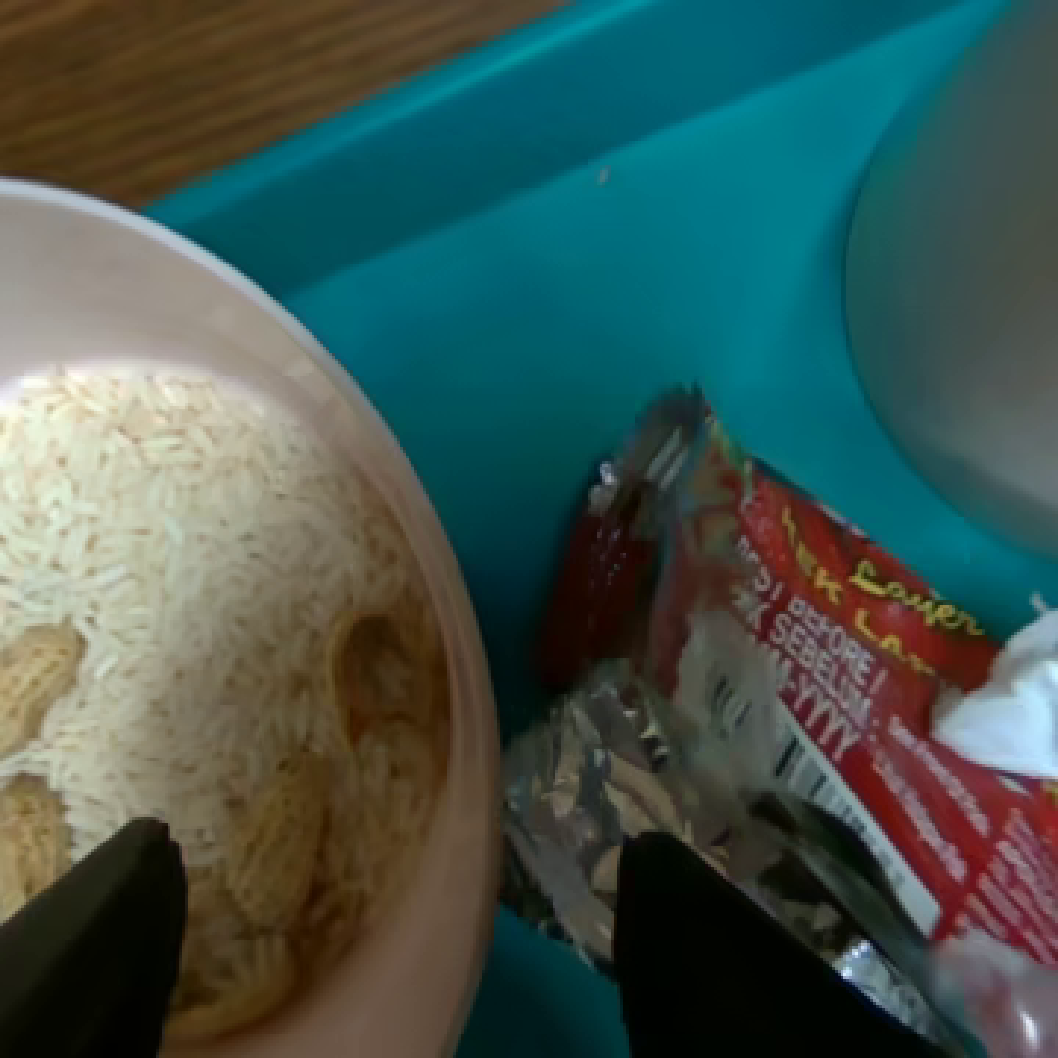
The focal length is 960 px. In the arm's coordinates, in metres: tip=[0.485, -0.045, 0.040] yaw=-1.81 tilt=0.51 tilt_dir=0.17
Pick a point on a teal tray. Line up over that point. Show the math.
Teal tray: pixel (548, 236)
Spot straight below the gripper: (437, 802)
Error right in the picture ≈ 0.012 m
Error up in the picture ≈ 0.074 m
Picture right, in the arm's axes = (cos(yaw), sin(yaw)) = (cos(-1.81), sin(-1.81)) = (-0.237, -0.972)
Picture up, in the arm's axes = (-sin(yaw), cos(yaw)) = (0.972, -0.237)
Move = error right × picture right + error up × picture up = 0.012 × (-0.237, -0.972) + 0.074 × (0.972, -0.237) = (0.069, -0.029) m
Goal = tip + move = (0.485, -0.045) + (0.069, -0.029) = (0.554, -0.074) m
Length of the move = √(0.069² + (-0.029)²) = 0.075 m
Lined up before moving (within 0.02 m)? 0.075 ≥ 0.02, so no
